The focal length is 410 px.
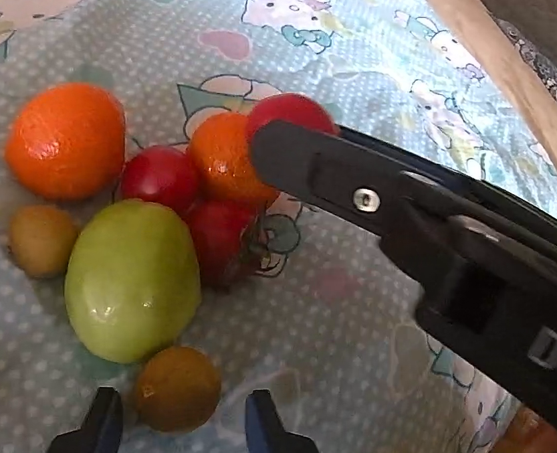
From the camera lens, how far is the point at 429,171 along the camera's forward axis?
0.397 feet

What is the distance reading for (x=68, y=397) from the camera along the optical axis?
10.2 centimetres

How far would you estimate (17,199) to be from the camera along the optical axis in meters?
0.123

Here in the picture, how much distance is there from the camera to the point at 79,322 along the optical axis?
104 millimetres

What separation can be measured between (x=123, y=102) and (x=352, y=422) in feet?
0.534

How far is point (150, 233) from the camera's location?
11.4 centimetres

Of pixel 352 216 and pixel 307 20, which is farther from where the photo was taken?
pixel 307 20

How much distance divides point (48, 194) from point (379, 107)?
0.212 m

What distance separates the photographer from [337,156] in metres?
0.099

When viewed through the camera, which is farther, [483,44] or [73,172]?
[483,44]

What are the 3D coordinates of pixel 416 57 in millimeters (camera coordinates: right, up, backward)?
(143, 170, -373)

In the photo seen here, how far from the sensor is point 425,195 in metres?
0.079

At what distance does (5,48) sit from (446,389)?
257mm

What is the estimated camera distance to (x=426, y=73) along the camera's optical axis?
36.4 cm

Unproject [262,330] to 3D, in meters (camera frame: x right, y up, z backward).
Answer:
(-0.005, -0.037, -0.145)

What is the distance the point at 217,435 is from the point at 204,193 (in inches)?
3.34

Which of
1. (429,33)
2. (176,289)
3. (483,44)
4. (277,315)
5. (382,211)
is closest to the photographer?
(382,211)

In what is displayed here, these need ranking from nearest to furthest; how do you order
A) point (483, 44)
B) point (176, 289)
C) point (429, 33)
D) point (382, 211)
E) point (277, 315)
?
point (382, 211) < point (176, 289) < point (277, 315) < point (429, 33) < point (483, 44)

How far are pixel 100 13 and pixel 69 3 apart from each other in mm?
20

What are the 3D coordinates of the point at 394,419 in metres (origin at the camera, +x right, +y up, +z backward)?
(0.049, -0.073, -0.147)

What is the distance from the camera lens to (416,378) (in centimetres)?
16.1

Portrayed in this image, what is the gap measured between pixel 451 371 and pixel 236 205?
0.402ft
